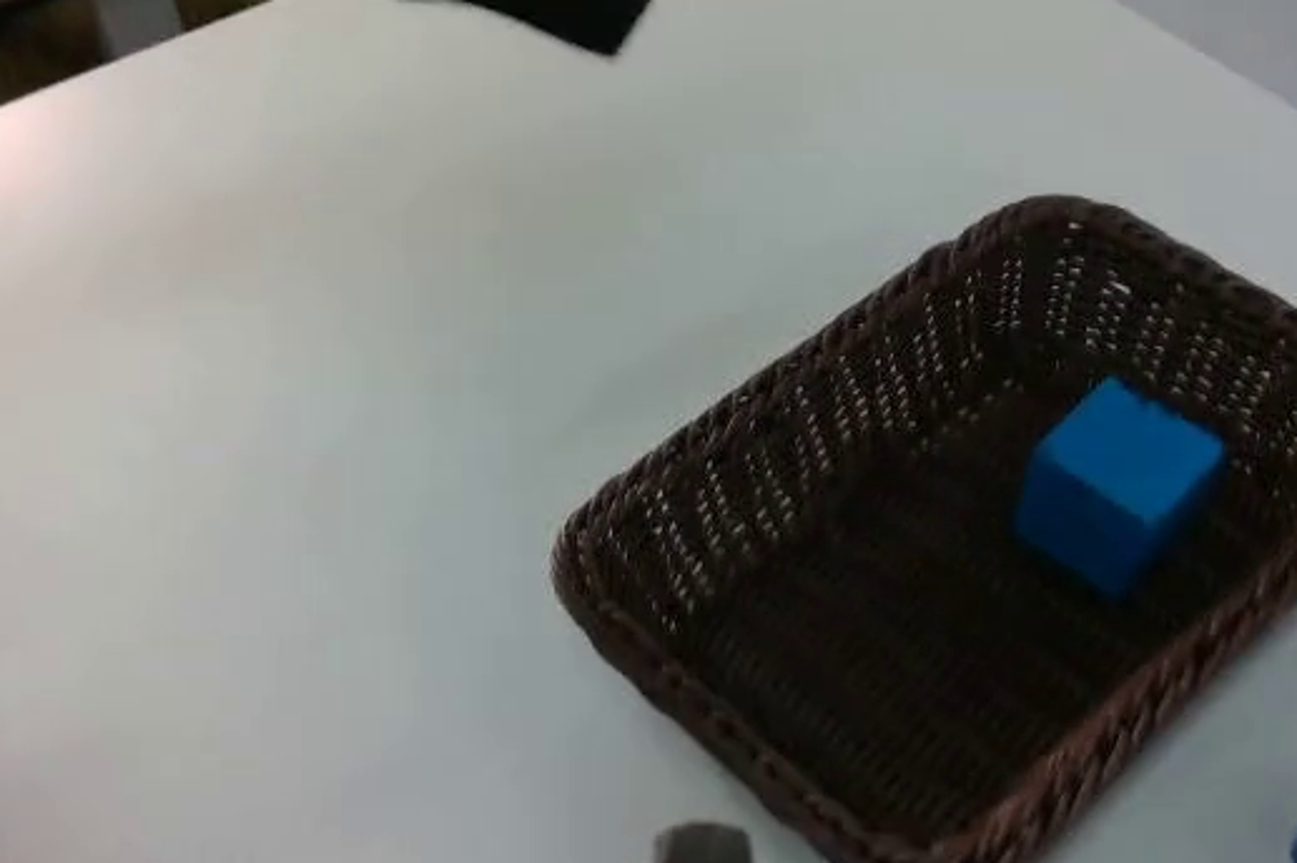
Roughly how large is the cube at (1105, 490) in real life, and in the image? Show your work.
Physical size ≈ 7.0 cm
Opposite edges: (1057, 563), (1161, 407)
Apparent size = √((1161 - 1057)² + (563 - 407)²) = 187 px
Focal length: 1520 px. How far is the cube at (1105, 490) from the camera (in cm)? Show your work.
Depth = focal length × physical size / apparent size = 1520 × 7.0 / 187 = 56.9 cm
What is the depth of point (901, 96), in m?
0.80
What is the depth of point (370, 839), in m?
0.54
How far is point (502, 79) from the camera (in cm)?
82.5
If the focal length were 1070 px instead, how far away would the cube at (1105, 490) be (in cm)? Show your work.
Depth = focal length × physical size / apparent size = 1070 × 7.0 / 187 = 40.1 cm
